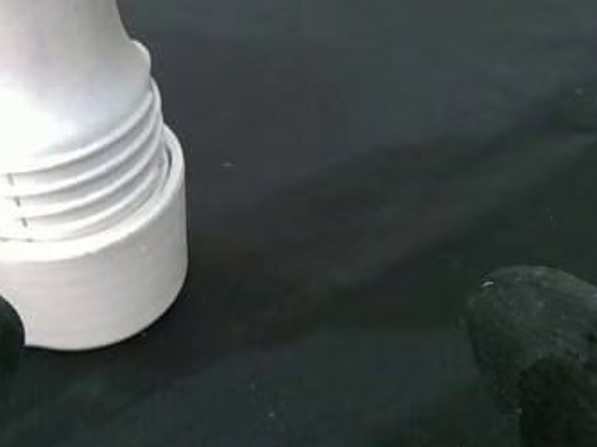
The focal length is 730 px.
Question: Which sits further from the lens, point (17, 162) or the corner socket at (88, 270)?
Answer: the corner socket at (88, 270)

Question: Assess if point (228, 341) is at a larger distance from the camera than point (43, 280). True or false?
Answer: true

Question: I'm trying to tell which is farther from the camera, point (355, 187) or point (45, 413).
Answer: point (355, 187)

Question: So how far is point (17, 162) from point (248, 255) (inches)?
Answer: 3.9 in

